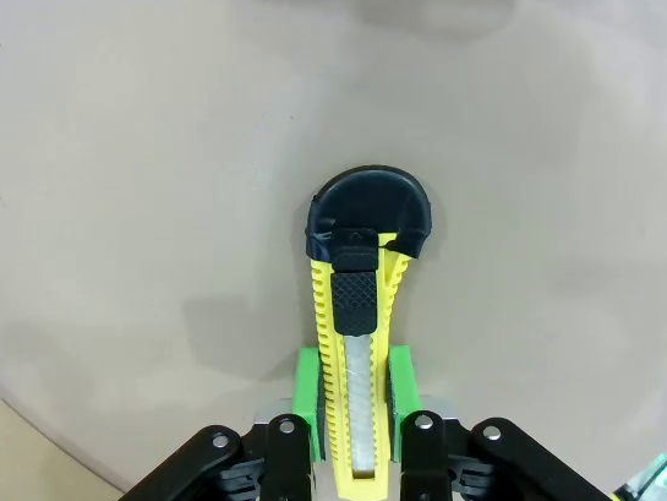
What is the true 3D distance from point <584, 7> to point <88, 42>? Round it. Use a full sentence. The actual distance between point <584, 7> and point <88, 42> is close to 0.16 metres.
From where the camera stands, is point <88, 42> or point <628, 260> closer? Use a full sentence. Between point <628, 260> and point <88, 42>, the nearer to the camera turns out to be point <88, 42>.
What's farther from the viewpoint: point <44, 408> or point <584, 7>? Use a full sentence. Out of point <44, 408> and point <584, 7>, the one further from the camera is point <44, 408>.
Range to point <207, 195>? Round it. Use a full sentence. Relative to the camera, point <207, 195> sits at a depth of 0.13 metres.
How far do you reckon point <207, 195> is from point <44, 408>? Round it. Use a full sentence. The straight-line distance between point <207, 195> and point <44, 408> is 0.14 metres.
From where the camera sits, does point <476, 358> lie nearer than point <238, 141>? no
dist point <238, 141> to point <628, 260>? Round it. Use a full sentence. distance from point <238, 141> to point <628, 260> is roughly 0.15 metres
